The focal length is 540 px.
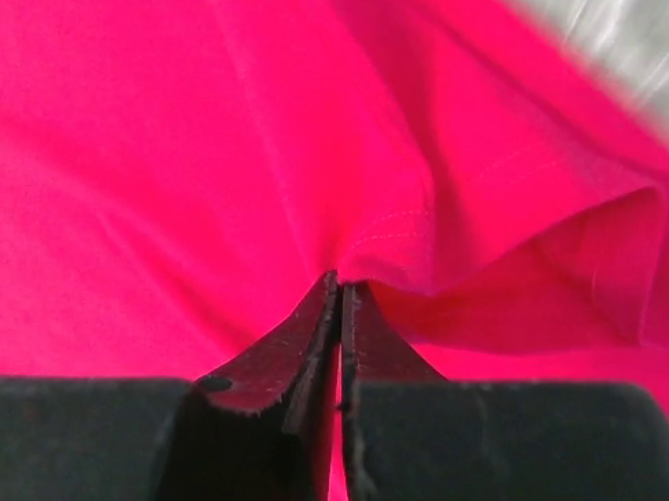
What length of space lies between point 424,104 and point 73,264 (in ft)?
0.64

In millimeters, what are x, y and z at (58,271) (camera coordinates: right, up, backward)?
(-141, -11, -282)

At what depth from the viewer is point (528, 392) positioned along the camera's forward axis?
34 millimetres

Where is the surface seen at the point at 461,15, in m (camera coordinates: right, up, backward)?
(0.041, 0.076, -0.168)

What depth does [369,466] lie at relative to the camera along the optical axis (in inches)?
1.24

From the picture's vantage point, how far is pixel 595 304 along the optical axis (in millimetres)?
182

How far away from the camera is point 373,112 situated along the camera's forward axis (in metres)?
0.18

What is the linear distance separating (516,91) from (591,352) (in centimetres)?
9.6

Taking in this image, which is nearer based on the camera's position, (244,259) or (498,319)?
(498,319)

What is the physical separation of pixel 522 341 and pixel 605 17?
112 mm

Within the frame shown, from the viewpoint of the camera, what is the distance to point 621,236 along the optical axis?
0.17 meters

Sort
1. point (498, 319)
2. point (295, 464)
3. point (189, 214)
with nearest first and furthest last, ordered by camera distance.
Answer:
1. point (295, 464)
2. point (498, 319)
3. point (189, 214)

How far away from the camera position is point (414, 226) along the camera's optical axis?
18.7 cm

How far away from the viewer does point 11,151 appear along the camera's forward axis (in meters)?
0.26

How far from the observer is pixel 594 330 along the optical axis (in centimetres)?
18.6

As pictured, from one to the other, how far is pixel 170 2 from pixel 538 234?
0.527 ft

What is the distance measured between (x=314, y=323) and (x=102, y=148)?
17.8 cm

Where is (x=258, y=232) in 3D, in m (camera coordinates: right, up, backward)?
(-0.031, 0.008, -0.225)

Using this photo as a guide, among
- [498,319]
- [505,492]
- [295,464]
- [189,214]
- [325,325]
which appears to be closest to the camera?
[505,492]

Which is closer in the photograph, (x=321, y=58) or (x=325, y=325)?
(x=325, y=325)

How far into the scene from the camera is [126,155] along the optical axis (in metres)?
0.24

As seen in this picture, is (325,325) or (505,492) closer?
(505,492)

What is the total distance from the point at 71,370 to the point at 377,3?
0.25 meters
